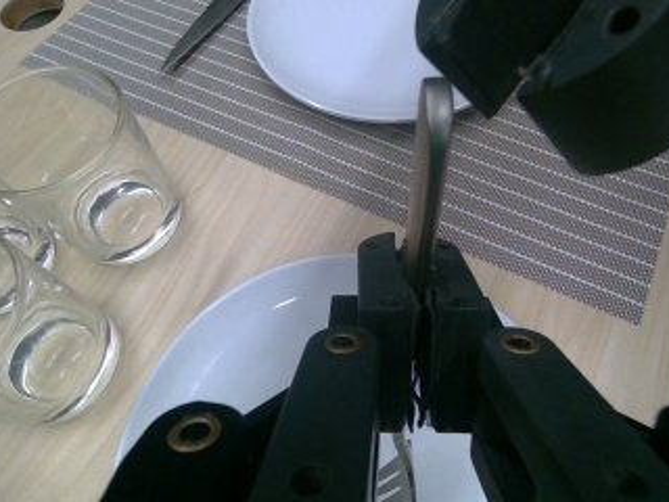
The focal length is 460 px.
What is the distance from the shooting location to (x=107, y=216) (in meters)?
0.228

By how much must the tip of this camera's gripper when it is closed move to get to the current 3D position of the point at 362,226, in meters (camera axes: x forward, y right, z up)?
(0.157, -0.001, 0.022)

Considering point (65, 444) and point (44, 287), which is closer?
point (44, 287)

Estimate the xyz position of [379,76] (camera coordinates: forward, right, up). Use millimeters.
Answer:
(312, 32, 121)

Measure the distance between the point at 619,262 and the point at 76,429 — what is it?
0.987 feet

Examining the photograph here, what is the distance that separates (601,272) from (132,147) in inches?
9.91

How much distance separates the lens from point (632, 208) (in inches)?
10.16

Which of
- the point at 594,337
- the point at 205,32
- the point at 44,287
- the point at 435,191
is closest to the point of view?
the point at 435,191

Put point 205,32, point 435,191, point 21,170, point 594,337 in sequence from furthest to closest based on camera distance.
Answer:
1. point 205,32
2. point 21,170
3. point 594,337
4. point 435,191

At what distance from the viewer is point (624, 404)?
213mm

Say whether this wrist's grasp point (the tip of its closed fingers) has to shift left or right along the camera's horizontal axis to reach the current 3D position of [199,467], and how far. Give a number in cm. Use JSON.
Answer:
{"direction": "left", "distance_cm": 3.4}

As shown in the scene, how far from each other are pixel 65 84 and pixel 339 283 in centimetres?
16.7

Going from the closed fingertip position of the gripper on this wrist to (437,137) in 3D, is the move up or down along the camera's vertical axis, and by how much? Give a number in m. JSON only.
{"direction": "up", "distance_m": 0.025}

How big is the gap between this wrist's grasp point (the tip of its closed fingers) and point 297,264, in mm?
128

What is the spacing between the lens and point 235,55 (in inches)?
13.36

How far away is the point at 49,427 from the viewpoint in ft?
0.774

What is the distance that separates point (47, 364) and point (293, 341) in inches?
4.15

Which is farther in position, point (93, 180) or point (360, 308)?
point (93, 180)

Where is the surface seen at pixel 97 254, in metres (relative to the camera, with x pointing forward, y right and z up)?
(0.256, -0.129, -0.002)

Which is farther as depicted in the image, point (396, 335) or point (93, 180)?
point (93, 180)

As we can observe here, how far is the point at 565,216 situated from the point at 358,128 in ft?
0.463

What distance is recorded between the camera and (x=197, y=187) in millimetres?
292

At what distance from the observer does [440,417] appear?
0.263 ft

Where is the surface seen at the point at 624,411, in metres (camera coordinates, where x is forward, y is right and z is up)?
(0.212, 0.143, -0.079)

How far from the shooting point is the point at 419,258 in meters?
0.087

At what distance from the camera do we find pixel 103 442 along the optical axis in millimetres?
230

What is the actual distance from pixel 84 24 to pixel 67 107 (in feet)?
0.561
